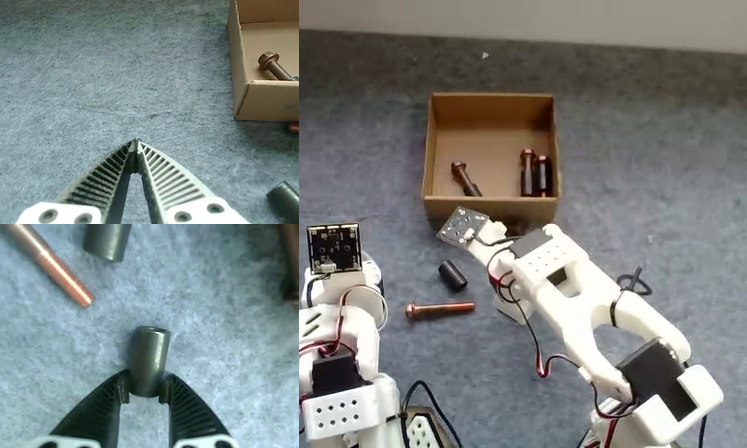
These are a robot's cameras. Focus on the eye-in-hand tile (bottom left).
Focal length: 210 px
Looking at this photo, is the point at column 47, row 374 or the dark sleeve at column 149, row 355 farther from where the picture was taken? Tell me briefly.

The point at column 47, row 374 is further.

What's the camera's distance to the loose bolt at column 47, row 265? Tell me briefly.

About 9.6 centimeters from the camera.

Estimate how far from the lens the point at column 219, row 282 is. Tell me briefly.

It's roughly 10.7 centimeters from the lens.

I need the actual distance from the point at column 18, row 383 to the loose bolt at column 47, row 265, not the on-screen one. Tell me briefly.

Just about 7.7 centimeters.

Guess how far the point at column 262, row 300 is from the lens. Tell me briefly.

Roughly 11.0 centimeters.

